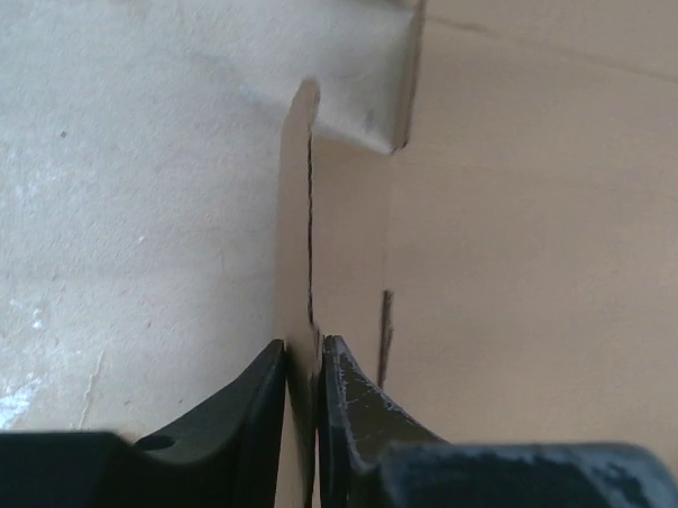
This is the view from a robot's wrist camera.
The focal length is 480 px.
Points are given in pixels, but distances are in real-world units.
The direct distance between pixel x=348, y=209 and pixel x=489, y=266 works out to 8 centimetres.
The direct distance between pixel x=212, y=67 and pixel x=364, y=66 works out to 6 centimetres.
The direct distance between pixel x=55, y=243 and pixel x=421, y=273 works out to 16 centimetres.
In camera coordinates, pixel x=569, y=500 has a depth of 3 centimetres.
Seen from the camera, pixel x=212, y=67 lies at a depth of 19 centimetres.
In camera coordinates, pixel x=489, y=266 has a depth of 24 centimetres.
